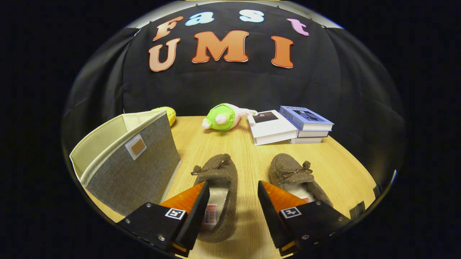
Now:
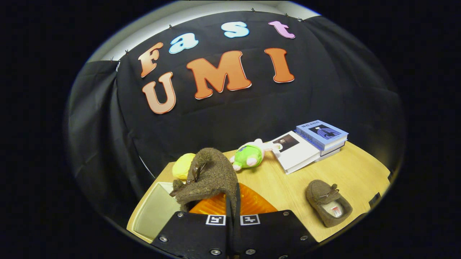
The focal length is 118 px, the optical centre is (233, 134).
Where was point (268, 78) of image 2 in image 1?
[266, 60]
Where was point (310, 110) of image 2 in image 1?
[301, 101]
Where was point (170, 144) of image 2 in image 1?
[155, 103]
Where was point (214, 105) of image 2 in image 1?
[207, 71]
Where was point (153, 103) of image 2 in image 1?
[153, 61]
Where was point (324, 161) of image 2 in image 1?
[301, 146]
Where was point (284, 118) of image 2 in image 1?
[272, 99]
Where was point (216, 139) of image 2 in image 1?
[199, 103]
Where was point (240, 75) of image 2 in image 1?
[240, 50]
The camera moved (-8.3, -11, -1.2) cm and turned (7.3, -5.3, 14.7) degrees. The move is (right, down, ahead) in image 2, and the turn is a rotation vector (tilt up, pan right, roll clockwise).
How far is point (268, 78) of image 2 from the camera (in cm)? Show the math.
Match in image 1: (266, 60)
Lens distortion: too large to triangulate
Depth ~ 63.1 cm
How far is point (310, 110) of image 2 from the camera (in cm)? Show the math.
Match in image 1: (301, 101)
Lens distortion: too large to triangulate
Depth ~ 70.1 cm
